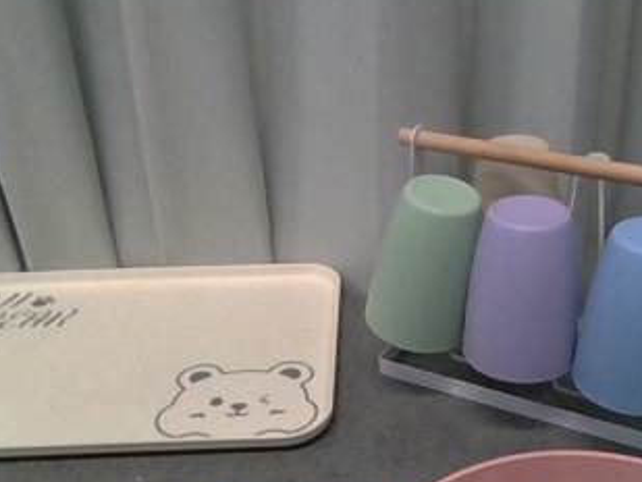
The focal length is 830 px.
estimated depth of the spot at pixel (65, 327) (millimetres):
739
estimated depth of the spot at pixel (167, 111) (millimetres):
722
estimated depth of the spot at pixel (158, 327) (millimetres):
729
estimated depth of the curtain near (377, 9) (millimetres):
667
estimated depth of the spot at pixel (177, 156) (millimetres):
745
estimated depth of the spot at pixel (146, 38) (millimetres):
689
